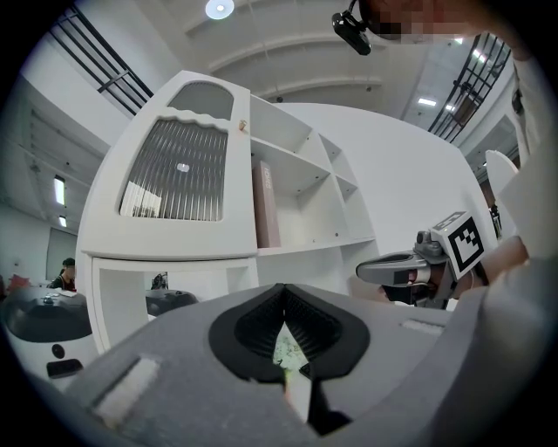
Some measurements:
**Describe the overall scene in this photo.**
A wide-angle camera looks past a dark gripper toward a white cabinet with open shelves and a ribbed glass door. A second gripper device carrying a black-and-white marker is on the right. The setting is a large indoor space with a pale ceiling and bright lights.

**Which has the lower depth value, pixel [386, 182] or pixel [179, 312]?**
Pixel [179, 312] is closer.

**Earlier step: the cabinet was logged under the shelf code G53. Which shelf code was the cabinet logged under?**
The cabinet was logged under shelf code G53.

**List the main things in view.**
In view are a white cabinet with a ribbed glass door, a pinkish book-like item on a shelf, a gripper in the foreground, another gripper with a marker cube, ceiling lights and a person in the background.

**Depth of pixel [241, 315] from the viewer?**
Around 6.1 cm.

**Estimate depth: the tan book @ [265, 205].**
It's roughly 34.9 cm from the lens.

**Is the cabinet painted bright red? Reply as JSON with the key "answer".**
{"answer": "no"}

